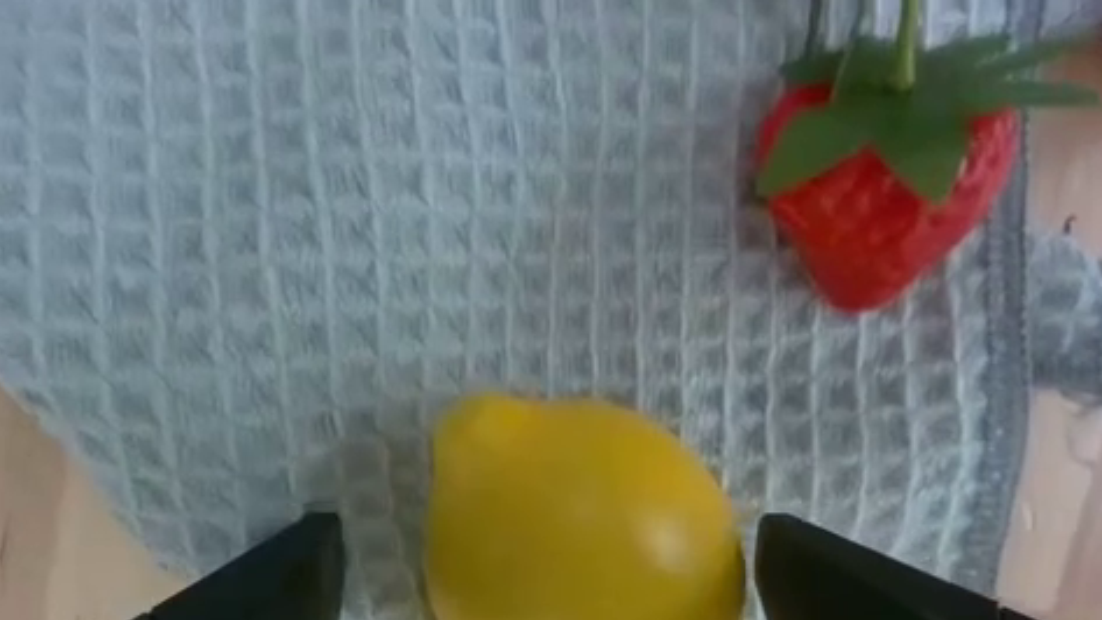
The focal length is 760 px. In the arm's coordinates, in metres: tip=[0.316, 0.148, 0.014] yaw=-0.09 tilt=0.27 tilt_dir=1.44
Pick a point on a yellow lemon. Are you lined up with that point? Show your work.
Yellow lemon: pixel (578, 560)
Spot straight below the gripper: (573, 546)
Offset right in the image ≈ -0.001 m
Offset up in the image ≈ 0.002 m
Image right, in the arm's axes = (cos(yaw), sin(yaw)) = (cos(-0.09), sin(-0.09)) = (0.996, -0.090)
Image up, in the arm's axes = (-sin(yaw), cos(yaw)) = (0.090, 0.996)
Move = offset right × image right + offset up × image up = -0.001 × (0.996, -0.090) + 0.002 × (0.090, 0.996) = (-0.001, 0.002) m
New position = tip + move = (0.316, 0.148) + (-0.001, 0.002) = (0.315, 0.150) m
Length of the move = √((-0.001)² + 0.002²) = 0.002 m
Lined up (within 0.02 m)? 0.002 < 0.02, so yes
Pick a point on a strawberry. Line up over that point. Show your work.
Strawberry: pixel (895, 143)
Spot straight below the gripper: (573, 546)
Offset right in the image ≈ 0.035 m
Offset up in the image ≈ 0.052 m
Image right, in the arm's axes = (cos(yaw), sin(yaw)) = (cos(-0.09), sin(-0.09)) = (0.996, -0.090)
Image up, in the arm's axes = (-sin(yaw), cos(yaw)) = (0.090, 0.996)
Move = offset right × image right + offset up × image up = 0.035 × (0.996, -0.090) + 0.052 × (0.090, 0.996) = (0.040, 0.049) m
New position = tip + move = (0.316, 0.148) + (0.040, 0.049) = (0.356, 0.197) m
Length of the move = √(0.040² + 0.049²) = 0.063 m
Lined up before moving (within 0.02 m)? 0.063 ≥ 0.02, so no
